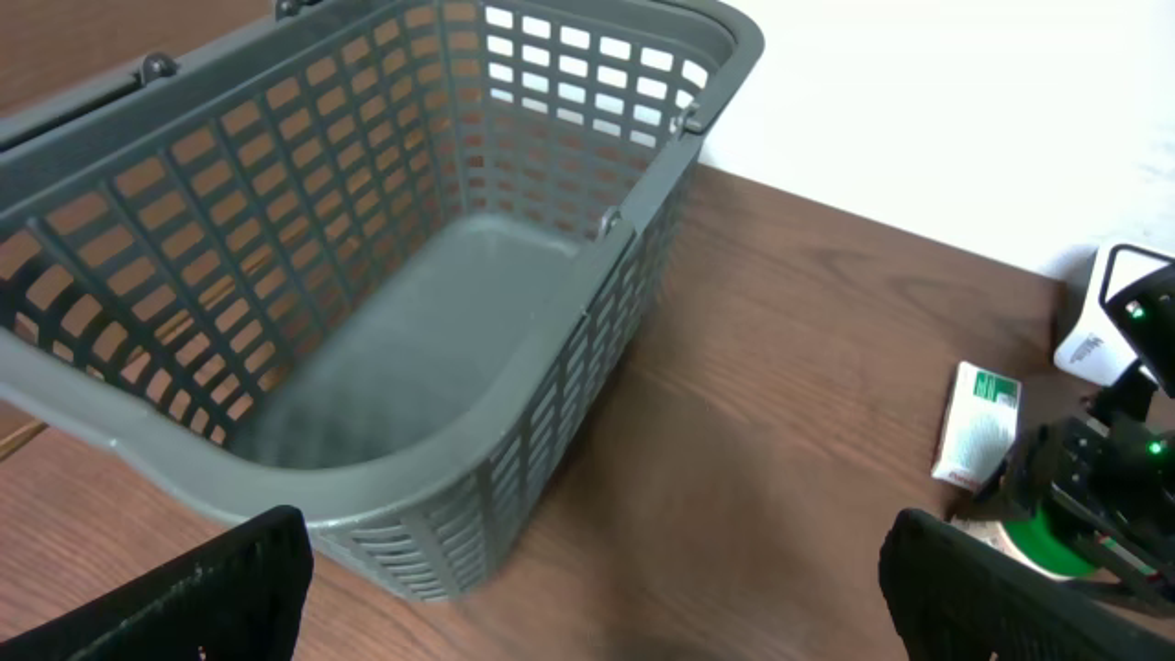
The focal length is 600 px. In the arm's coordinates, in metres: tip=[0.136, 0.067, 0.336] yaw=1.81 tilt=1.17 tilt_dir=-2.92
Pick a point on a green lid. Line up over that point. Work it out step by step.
Green lid: pixel (1030, 533)
Spot straight below the gripper: below the image
Error right in the image ≈ 0.290 m
Error up in the image ≈ 0.113 m
Image right, in the arm's axes = (cos(yaw), sin(yaw)) = (cos(1.81), sin(1.81)) = (-0.237, 0.972)
Image up, in the arm's axes = (-sin(yaw), cos(yaw)) = (-0.972, -0.237)
Move = error right × image right + error up × image up = 0.290 × (-0.237, 0.972) + 0.113 × (-0.972, -0.237) = (-0.179, 0.255) m
New position = tip + move = (0.136, 0.067) + (-0.179, 0.255) = (-0.043, 0.322) m
Length of the move = √((-0.179)² + 0.255²) = 0.312 m
Already lined up (within 0.02 m)? 0.312 ≥ 0.02, so no
